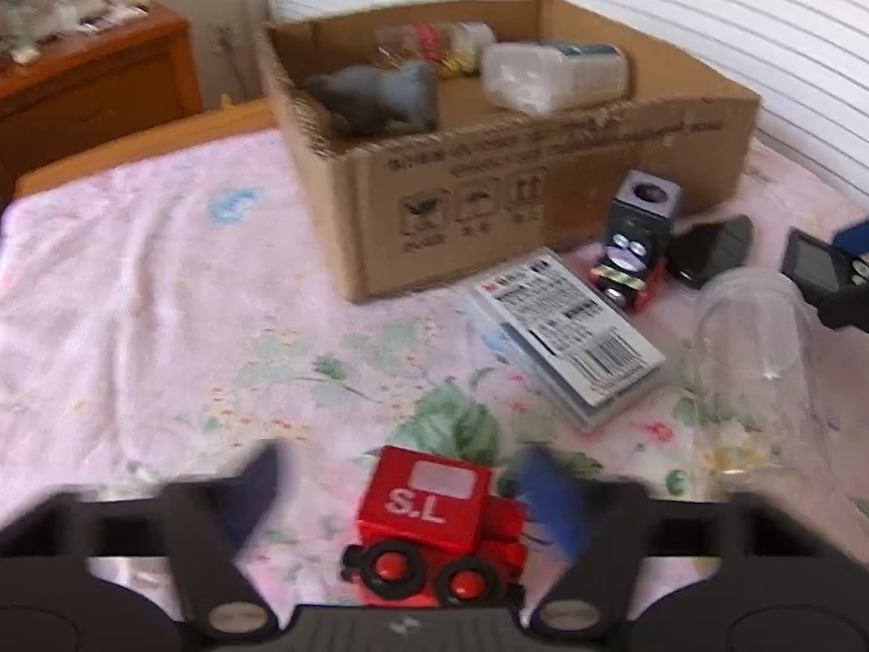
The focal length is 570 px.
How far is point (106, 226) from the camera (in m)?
0.31
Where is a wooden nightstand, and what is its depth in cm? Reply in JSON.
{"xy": [113, 84], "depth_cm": 91.2}
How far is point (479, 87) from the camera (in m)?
0.41
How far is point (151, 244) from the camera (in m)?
0.29
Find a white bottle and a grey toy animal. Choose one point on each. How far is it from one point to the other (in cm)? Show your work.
White bottle: pixel (534, 77), depth ≈ 32.8 cm
Grey toy animal: pixel (362, 98), depth ≈ 31.3 cm
Difference in the image plane ≈ 10.9 cm
Depth difference = 32.8 − 31.3 = 1.5 cm
Straight-line distance = √(difference in the image plane² + depth difference²) = √(10.9² + 1.5²) = 11.0 cm
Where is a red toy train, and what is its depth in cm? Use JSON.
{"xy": [437, 538], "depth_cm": 12.2}
